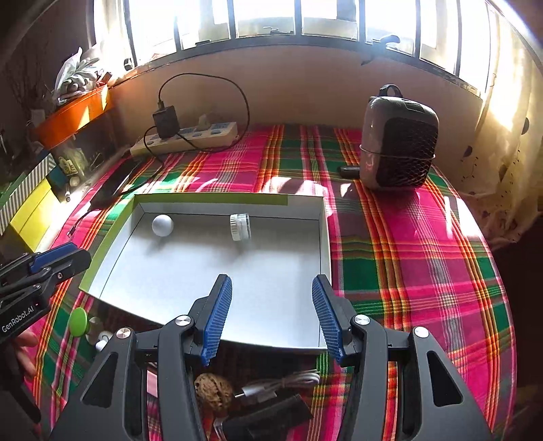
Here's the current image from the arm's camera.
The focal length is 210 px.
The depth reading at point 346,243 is 211 millimeters.
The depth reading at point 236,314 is 166 millimeters.
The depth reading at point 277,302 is 173 millimeters.
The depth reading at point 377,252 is 200 millimeters.
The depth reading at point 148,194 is 232 millimeters.
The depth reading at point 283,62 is 341 millimeters.
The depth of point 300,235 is 219 millimeters.
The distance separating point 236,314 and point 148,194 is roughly 184 millimeters.
